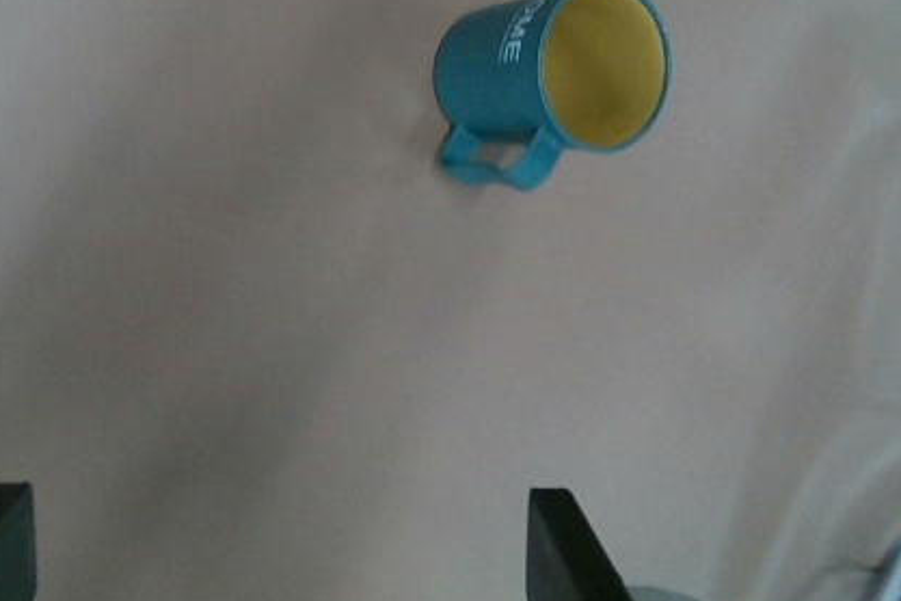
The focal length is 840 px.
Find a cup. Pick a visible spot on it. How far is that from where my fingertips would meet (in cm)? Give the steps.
Where the fingertips would meet: at (284, 503), depth ≈ 16.4 cm
Cup: at (530, 100), depth ≈ 37.8 cm
Forward = object depth - fingertip depth = 37.8 - 16.4 = 21.4 cm
Right of the fingertips ≈ 9.7 cm
Down from the fingertips ≈ -10.1 cm
Straight-line distance = √(forward² + right² + down²) = √(21.4² + 9.7² + (-10.1)²) = 25.6 cm
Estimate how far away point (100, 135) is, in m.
0.384
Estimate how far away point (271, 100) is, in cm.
42.0
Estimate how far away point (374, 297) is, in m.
0.452
